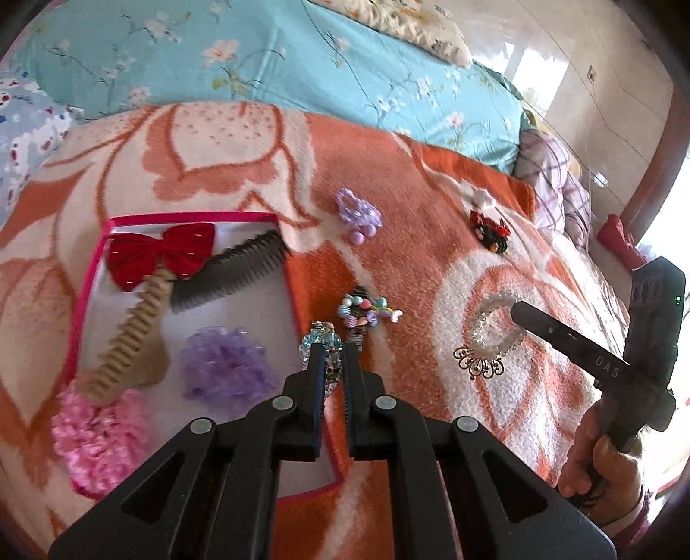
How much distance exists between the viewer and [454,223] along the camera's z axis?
0.426 metres

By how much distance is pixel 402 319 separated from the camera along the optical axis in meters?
0.293

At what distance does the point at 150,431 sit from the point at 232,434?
148 mm

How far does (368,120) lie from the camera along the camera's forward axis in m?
0.513

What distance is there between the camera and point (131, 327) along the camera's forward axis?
0.512 ft

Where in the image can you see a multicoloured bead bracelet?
[367, 315]

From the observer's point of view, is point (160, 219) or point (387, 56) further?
point (387, 56)

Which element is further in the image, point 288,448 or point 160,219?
point 160,219

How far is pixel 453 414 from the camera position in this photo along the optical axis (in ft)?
0.689

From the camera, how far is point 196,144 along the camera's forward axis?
0.364 meters

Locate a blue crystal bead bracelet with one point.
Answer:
(324, 340)

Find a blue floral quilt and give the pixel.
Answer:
[259, 56]

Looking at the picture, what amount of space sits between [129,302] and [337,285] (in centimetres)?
23.7

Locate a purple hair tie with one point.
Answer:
(358, 213)

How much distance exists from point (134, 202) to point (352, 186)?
342 millimetres

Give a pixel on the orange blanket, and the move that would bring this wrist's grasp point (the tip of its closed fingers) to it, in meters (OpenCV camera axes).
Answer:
(431, 207), offset (0.179, -0.167, 0.308)

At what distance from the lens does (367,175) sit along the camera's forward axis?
451mm

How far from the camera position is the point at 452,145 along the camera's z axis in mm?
616

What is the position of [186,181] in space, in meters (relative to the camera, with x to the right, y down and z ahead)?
(-0.210, -0.146, 0.325)

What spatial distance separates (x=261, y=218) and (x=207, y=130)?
0.241 m

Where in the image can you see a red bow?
(160, 254)

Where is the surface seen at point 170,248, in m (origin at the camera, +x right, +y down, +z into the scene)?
(-0.170, -0.035, 0.241)

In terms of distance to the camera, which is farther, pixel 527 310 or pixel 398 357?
pixel 398 357
